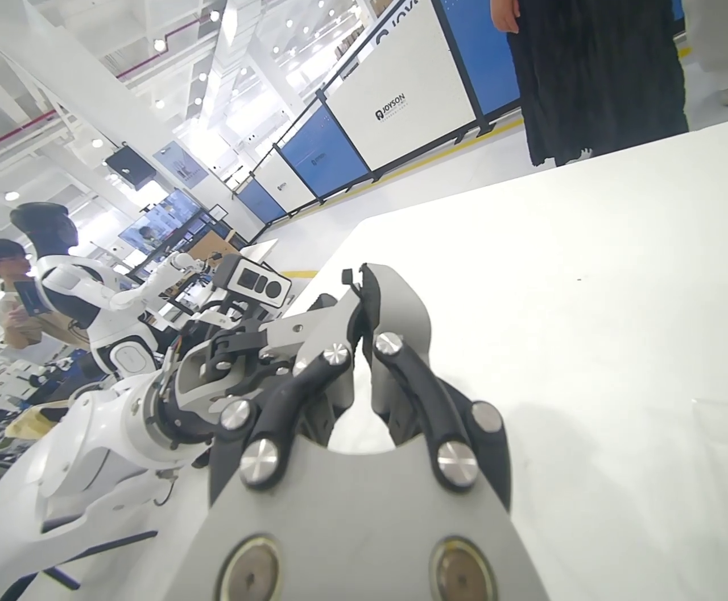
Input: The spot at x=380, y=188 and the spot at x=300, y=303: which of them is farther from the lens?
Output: spot at x=380, y=188
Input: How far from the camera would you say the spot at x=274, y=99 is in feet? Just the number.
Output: 14.6
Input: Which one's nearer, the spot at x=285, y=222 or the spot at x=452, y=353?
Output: spot at x=452, y=353
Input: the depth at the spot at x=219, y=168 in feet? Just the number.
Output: 15.3
